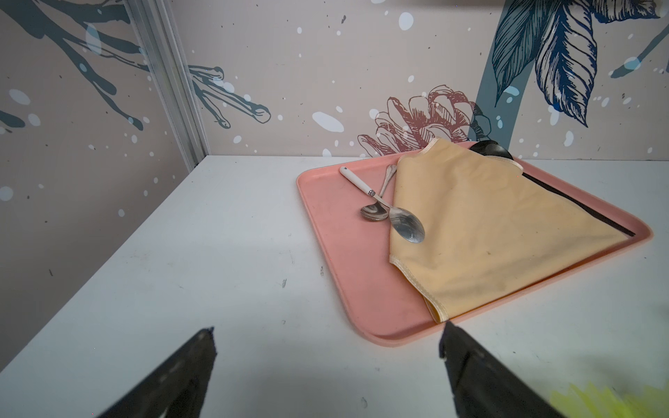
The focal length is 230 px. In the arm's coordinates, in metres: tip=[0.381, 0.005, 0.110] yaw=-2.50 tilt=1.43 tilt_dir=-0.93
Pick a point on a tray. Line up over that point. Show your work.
Tray: pixel (384, 305)
Spot straight below the gripper: below the picture
Offset right in the picture ≈ 0.047 m
Offset up in the picture ≈ 0.073 m
Picture right, in the arm's axes = (cos(yaw), sin(yaw)) = (cos(-2.50), sin(-2.50)) = (-0.801, -0.598)
Picture up, in the arm's axes = (-sin(yaw), cos(yaw)) = (0.598, -0.801)
Move = offset right × picture right + offset up × picture up = 0.047 × (-0.801, -0.598) + 0.073 × (0.598, -0.801) = (0.006, -0.087) m
Target = tip + move = (0.381, 0.005) + (0.006, -0.087) = (0.387, -0.082) m
Length of the move = √(0.006² + (-0.087)²) = 0.087 m
Lined up to begin with (within 0.02 m)? 0.087 ≥ 0.02, so no
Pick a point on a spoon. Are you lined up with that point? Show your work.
Spoon: pixel (405, 222)
Spot straight below the gripper: below the picture
Offset right in the picture ≈ 0.088 m
Offset up in the picture ≈ 0.170 m
Picture right, in the arm's axes = (cos(yaw), sin(yaw)) = (cos(-2.50), sin(-2.50)) = (-0.801, -0.598)
Picture up, in the arm's axes = (-sin(yaw), cos(yaw)) = (0.598, -0.801)
Move = offset right × picture right + offset up × picture up = 0.088 × (-0.801, -0.598) + 0.170 × (0.598, -0.801) = (0.031, -0.189) m
Target = tip + move = (0.381, 0.005) + (0.031, -0.189) = (0.412, -0.184) m
Length of the move = √(0.031² + (-0.189)²) = 0.192 m
Lined up (within 0.02 m)? 0.192 ≥ 0.02, so no
